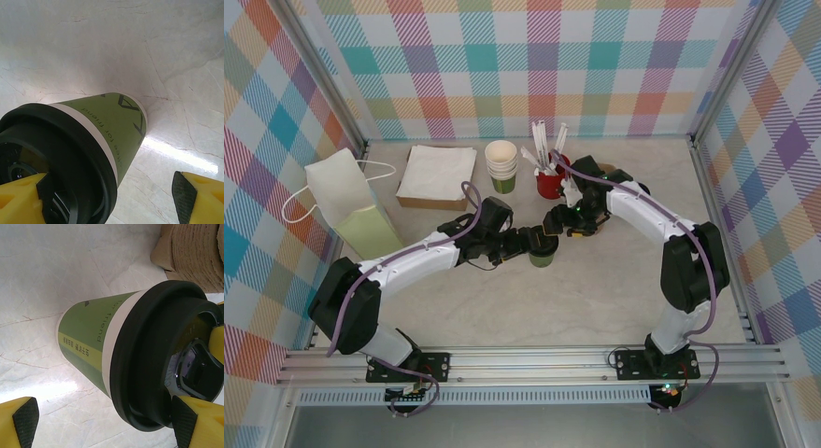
In the image from the wrist camera, what shift lines the gripper up on the cup at column 96, row 341? Use millimeters. A rough figure will do. Reply in plain English.
Answer:
Translate 4 mm left and 25 mm up.
Need depth of the cup at column 96, row 341 from the camera. Use millimeters. A rough figure will do. Reply in plain English.
Answer:
Depth: 103 mm.
